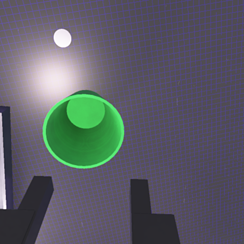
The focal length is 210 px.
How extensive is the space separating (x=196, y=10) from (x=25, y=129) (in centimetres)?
30.1

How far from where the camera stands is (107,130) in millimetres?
295

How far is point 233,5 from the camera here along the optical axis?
304mm

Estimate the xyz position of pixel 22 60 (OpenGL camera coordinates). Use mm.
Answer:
(-134, 83, -290)

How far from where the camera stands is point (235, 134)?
37.8cm

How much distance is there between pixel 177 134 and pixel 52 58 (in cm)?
22.9

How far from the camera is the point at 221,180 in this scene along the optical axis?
0.408 m

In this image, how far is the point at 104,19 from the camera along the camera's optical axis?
287 mm

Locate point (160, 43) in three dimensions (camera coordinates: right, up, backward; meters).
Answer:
(0.055, 0.113, -0.307)

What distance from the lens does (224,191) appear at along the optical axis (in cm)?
41.8

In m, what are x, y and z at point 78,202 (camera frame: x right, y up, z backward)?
(-0.078, -0.143, -0.380)

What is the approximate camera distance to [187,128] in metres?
0.360

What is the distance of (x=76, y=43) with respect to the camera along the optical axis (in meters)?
0.292

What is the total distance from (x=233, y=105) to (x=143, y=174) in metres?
0.191

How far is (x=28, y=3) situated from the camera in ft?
0.883
